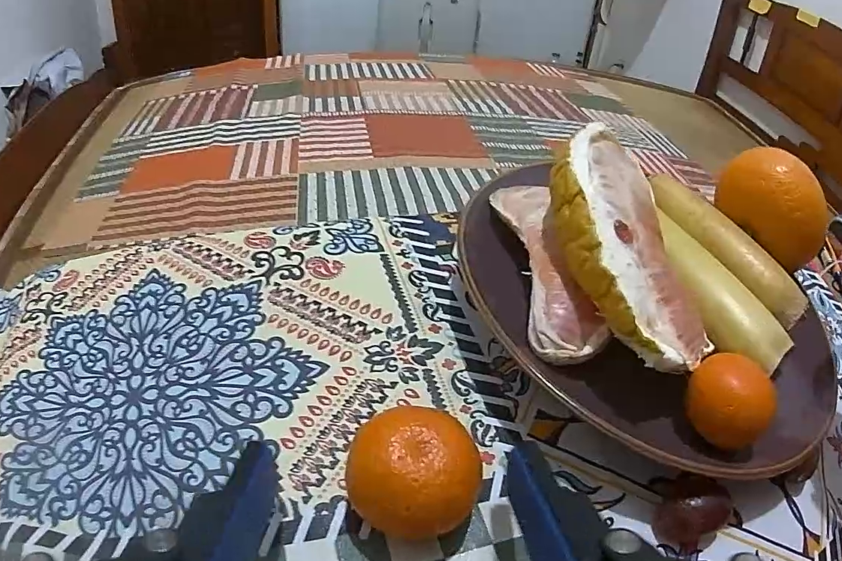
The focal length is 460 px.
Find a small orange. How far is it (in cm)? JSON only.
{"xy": [415, 470], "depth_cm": 10.9}
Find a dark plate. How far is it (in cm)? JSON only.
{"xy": [636, 403], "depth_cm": 14.4}
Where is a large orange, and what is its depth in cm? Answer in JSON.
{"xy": [769, 193], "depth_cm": 15.2}
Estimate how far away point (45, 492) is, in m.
0.119
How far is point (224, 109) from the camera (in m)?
0.775
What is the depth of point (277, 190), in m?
0.577
